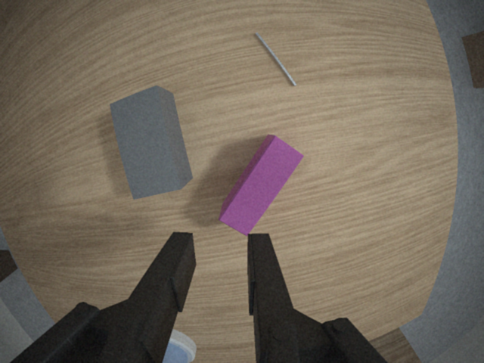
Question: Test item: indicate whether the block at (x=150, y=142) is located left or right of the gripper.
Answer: My answer: left.

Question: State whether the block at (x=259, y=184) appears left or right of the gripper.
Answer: The answer is right.

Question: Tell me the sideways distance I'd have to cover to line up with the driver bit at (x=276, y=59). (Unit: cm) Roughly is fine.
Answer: Should be 4 cm to the right.

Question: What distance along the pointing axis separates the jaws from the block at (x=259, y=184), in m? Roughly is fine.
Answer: 0.05 m along the approach axis.

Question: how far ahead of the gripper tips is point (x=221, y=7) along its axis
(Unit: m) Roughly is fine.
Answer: It's 0.10 m.

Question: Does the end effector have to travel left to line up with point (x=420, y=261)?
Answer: nope

